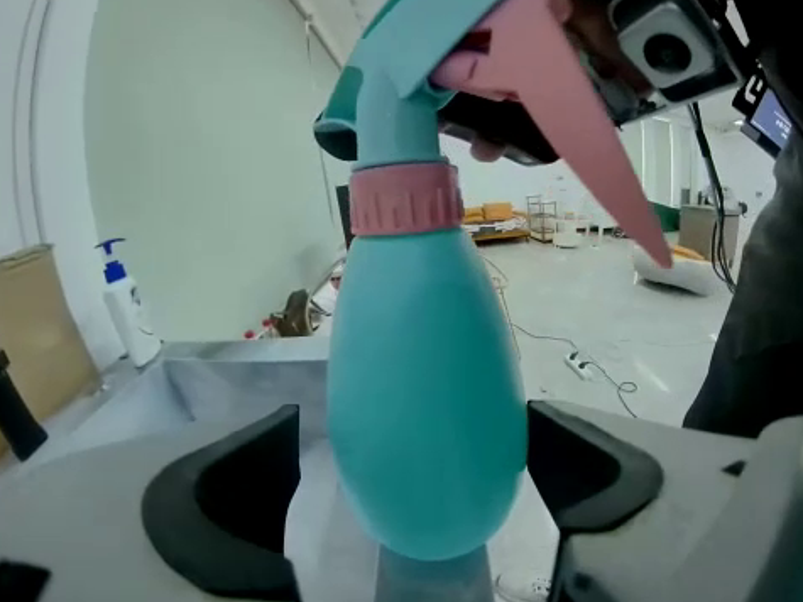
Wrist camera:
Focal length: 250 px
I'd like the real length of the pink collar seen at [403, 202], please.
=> 1.0 inches
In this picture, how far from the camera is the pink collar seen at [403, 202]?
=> 2.2 inches
